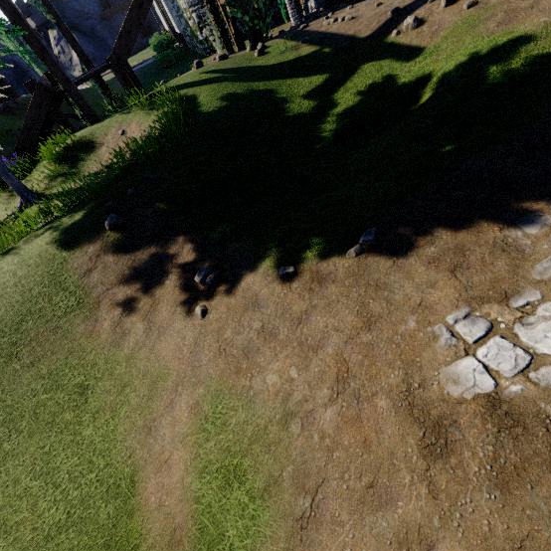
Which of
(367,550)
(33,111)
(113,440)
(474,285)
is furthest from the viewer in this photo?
(33,111)

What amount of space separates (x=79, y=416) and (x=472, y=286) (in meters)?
4.52

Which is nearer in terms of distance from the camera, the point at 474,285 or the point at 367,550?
the point at 367,550

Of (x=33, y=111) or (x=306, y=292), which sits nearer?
(x=306, y=292)

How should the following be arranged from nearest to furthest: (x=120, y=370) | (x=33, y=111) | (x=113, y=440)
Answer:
(x=113, y=440) → (x=120, y=370) → (x=33, y=111)

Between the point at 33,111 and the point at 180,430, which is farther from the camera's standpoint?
the point at 33,111

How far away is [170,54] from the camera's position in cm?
2291

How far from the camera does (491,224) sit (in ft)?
10.2

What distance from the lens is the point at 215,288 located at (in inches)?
169

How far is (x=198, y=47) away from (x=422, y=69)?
2050 centimetres

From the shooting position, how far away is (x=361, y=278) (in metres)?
3.32

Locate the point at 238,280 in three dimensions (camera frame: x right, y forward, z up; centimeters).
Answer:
(-49, 418, -7)

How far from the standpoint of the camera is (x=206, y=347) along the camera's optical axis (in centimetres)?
369

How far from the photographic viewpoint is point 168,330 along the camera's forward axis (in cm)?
419

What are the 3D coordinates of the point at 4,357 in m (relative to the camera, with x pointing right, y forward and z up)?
(-3.95, 4.61, -1.19)

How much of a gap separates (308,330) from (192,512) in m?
1.81

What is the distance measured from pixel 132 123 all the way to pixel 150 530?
30.6 ft

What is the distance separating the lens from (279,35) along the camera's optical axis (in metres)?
10.0

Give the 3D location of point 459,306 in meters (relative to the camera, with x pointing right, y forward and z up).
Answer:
(1.55, 2.72, -0.26)

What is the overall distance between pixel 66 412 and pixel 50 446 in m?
0.37

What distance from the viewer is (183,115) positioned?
748cm

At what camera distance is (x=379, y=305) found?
304cm

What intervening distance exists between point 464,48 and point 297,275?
5082 millimetres
